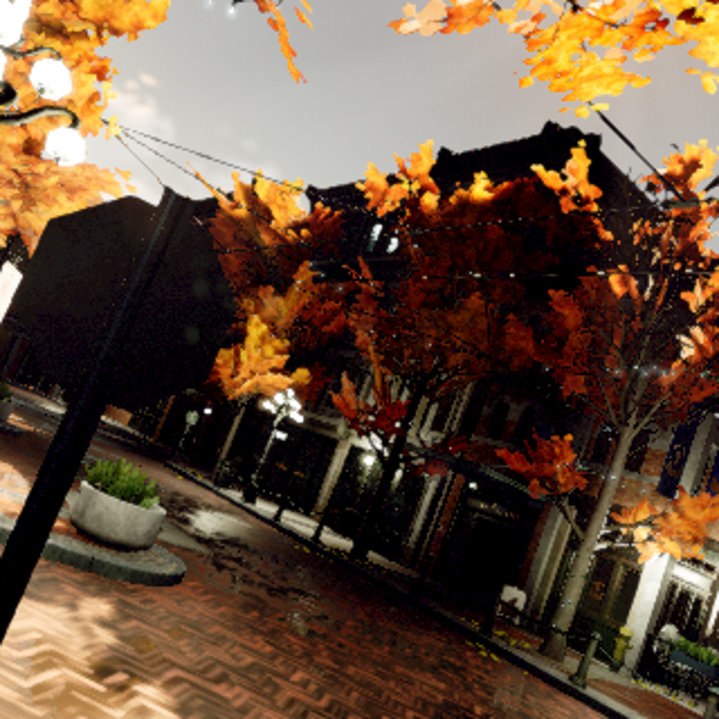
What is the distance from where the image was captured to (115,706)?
4267 mm

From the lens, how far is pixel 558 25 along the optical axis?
2.71 meters

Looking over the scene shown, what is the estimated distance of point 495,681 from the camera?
384 inches

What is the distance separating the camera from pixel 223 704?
500 cm

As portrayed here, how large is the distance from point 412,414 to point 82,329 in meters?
16.7

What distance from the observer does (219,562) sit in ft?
34.4

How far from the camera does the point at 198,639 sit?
6305mm

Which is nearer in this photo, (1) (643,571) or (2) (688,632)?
(1) (643,571)

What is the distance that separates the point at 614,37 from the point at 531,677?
10.7m

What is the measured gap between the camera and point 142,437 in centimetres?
3771

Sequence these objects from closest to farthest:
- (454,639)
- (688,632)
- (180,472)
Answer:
(454,639) < (688,632) < (180,472)

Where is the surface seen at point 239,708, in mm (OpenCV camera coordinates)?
(-860, 2497, 5033)

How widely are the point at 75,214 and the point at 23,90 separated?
205 inches

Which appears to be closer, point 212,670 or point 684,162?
point 212,670

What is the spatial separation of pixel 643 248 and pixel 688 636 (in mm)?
9528

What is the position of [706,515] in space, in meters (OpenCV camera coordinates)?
(6.64, 3.02, 13.86)

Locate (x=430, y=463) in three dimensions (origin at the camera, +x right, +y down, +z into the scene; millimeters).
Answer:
(1829, 2770, 18760)

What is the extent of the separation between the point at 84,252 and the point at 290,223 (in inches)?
1022

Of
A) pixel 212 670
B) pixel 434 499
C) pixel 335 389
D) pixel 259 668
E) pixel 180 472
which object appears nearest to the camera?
pixel 212 670

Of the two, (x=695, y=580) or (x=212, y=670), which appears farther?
(x=695, y=580)

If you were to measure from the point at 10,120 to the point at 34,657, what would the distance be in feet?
11.1

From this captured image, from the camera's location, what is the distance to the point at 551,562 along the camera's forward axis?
17.8 m

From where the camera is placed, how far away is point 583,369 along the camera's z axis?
1449 centimetres
